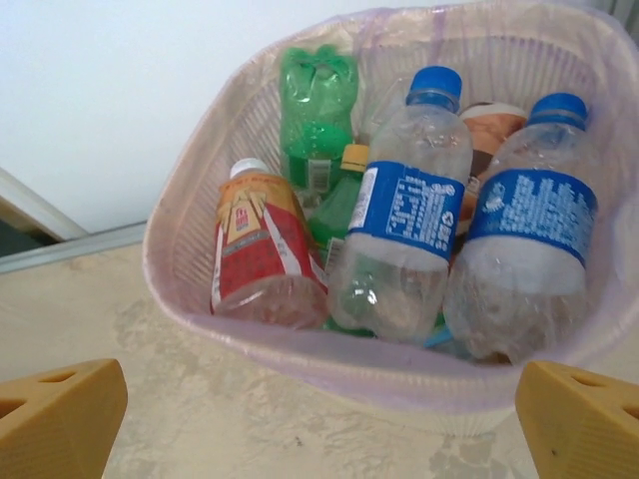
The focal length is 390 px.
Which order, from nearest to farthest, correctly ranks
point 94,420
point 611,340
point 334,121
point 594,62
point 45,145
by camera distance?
1. point 94,420
2. point 611,340
3. point 594,62
4. point 334,121
5. point 45,145

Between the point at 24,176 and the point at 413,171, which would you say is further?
the point at 24,176

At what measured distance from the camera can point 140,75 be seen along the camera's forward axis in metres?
0.533

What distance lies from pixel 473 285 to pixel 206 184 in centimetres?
19.0

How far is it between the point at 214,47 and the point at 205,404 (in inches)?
17.69

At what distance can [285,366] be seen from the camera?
0.518 feet

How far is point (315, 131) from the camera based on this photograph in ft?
0.969

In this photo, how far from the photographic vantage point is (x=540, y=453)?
86mm

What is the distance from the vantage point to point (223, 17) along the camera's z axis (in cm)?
47.0

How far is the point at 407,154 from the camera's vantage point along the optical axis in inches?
8.13

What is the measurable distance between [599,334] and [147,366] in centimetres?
53.7

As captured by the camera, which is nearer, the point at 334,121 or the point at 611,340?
the point at 611,340

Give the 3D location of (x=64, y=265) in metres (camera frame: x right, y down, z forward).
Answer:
(-0.456, 0.052, 0.704)

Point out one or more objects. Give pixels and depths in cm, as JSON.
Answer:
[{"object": "red-labelled bottle", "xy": [260, 249], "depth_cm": 20.2}, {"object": "green bottle", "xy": [315, 110], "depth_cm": 28.6}]

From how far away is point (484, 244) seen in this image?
7.40 inches

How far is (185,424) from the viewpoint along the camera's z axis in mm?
471

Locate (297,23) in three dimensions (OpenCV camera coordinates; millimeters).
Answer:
(-25, -262, 478)

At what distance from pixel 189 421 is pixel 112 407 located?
0.437 metres
